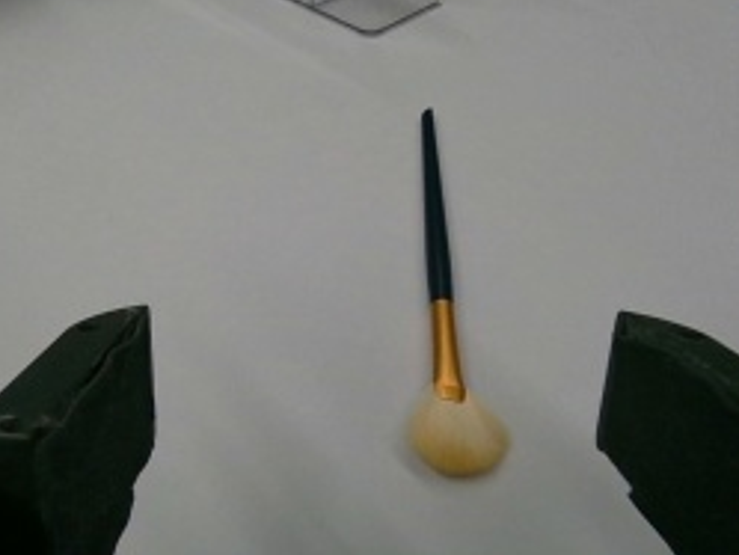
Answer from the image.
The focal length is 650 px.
how far away is the larger brush seen at x=434, y=238 from the camera in this shot
22.2 cm
Along the viewing direction, how far away is the point at x=627, y=378?
9.4 cm
Where along the depth axis is the point at x=117, y=324, counting from the camera?
8.5 cm
Estimate the camera's range to the point at x=609, y=69.
30.9 cm
Depth comparison between the point at x=541, y=1 and the point at x=722, y=149: which is farther?
The point at x=541, y=1
The point at x=46, y=529 is it farther from camera than the point at x=592, y=206?
No
What's the distance between the larger brush seen at x=434, y=238 and the point at x=541, y=1?
20.2 cm
So how far is the point at x=592, y=206 from the point at x=627, y=378?
15.9 cm
